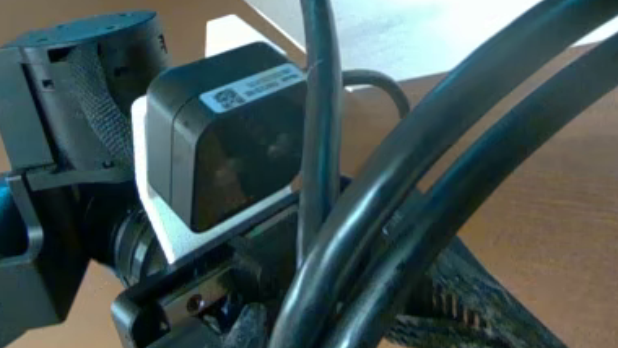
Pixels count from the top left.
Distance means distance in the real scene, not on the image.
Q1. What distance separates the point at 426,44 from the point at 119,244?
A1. The direct distance between the point at 426,44 and the point at 119,244 works out to 73.0cm.

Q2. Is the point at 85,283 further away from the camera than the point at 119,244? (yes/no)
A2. yes

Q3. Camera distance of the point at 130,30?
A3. The distance from the camera to the point at 130,30 comes out to 20.1cm.

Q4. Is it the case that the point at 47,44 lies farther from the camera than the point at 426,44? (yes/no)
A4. no

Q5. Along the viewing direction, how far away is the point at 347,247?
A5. The distance between the lens and the point at 347,247 is 7.0cm.

